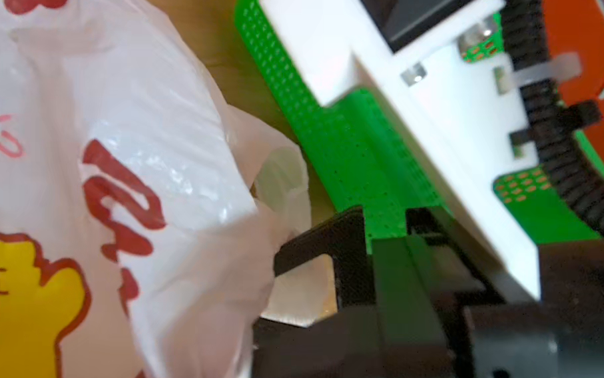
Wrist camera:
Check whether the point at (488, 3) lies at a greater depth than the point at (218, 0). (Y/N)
N
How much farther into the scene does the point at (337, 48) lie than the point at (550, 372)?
roughly 2.3 centimetres
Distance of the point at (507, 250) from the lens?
roughly 10.7 centimetres
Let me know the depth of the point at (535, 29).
roughly 11.9 centimetres
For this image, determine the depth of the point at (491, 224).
roughly 10.6 centimetres
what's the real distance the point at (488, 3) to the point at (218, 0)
roughly 33.6 centimetres
